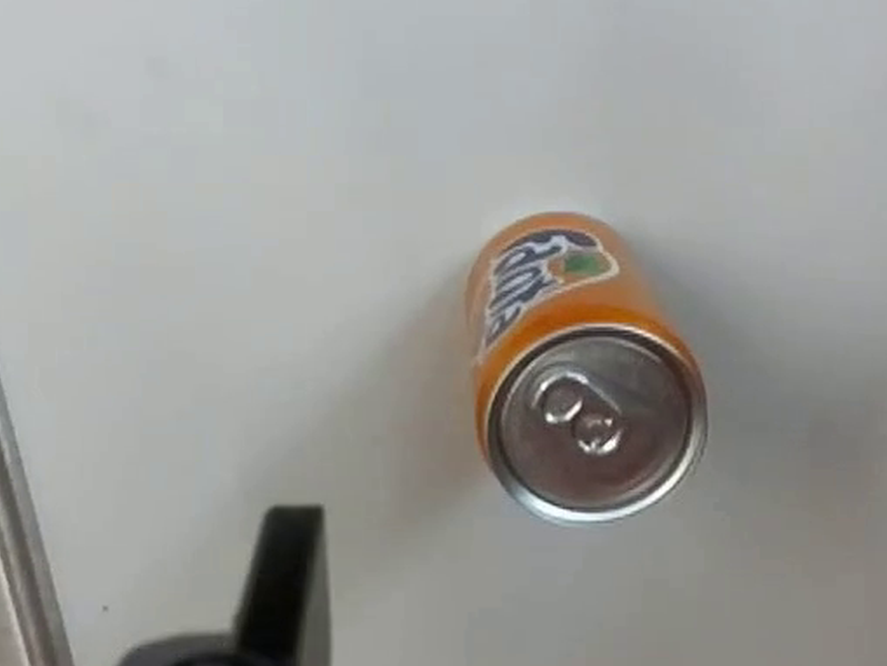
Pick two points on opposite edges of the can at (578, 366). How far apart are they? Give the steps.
Physical span ~ 5.3 cm
Edge pixels: (472, 376), (692, 356)
Apparent span = sqrt((692 - 472)**2 + (376 - 356)**2) = 221 px
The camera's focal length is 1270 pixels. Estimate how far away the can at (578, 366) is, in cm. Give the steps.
Depth = focal length * physical span / apparent span = 1270 * 5.3 / 221 = 30.5 cm
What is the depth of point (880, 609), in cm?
44.8
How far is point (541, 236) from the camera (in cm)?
37.2
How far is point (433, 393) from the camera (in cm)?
41.6
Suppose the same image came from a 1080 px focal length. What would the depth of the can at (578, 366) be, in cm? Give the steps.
Depth = focal length * physical span / apparent span = 1080 * 5.3 / 221 = 25.9 cm
